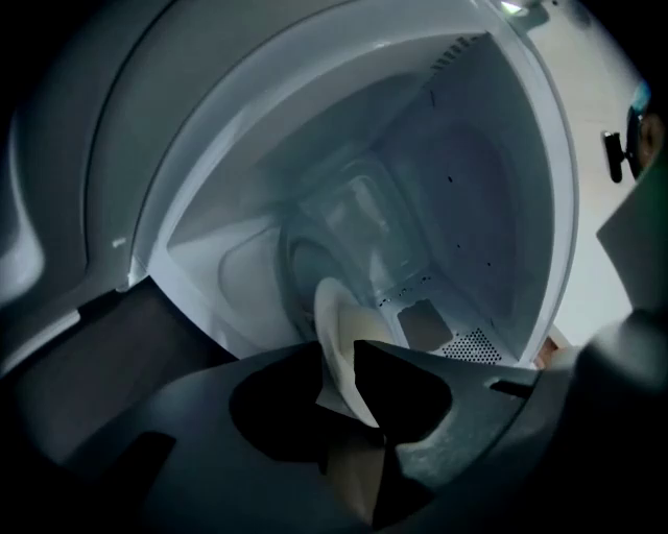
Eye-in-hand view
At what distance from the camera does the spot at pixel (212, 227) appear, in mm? 80 mm.
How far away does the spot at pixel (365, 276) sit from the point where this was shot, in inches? 14.6 in.
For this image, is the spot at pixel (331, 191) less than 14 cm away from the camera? No.
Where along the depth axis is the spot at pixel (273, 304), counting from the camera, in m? 0.108 m.
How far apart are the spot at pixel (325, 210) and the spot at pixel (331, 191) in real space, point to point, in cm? 4.0 cm.
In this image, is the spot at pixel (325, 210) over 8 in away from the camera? Yes.
